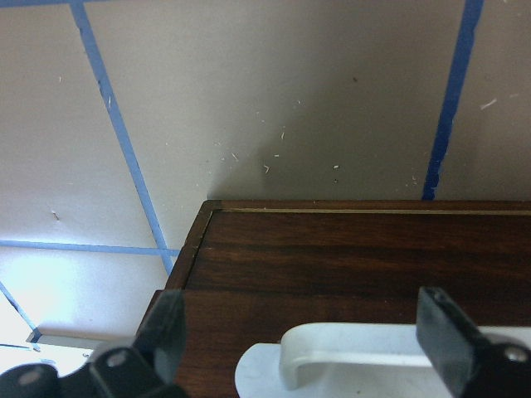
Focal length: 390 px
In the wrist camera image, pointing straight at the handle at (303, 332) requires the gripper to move down.
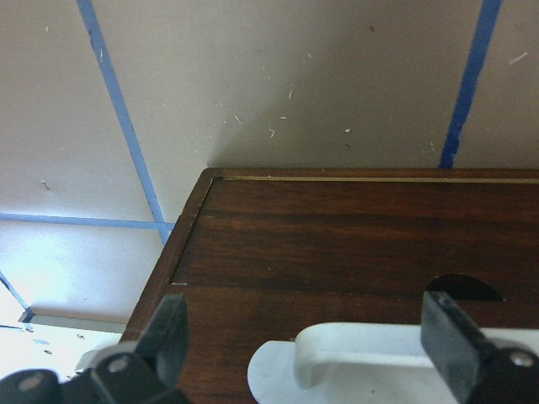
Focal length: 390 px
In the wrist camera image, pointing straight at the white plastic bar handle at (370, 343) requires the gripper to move down.
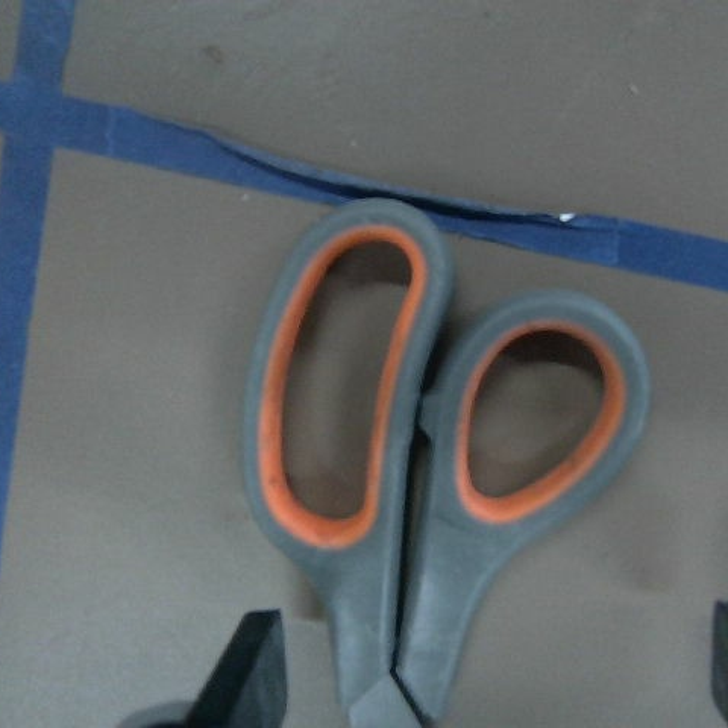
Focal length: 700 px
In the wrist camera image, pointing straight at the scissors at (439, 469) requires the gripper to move up.
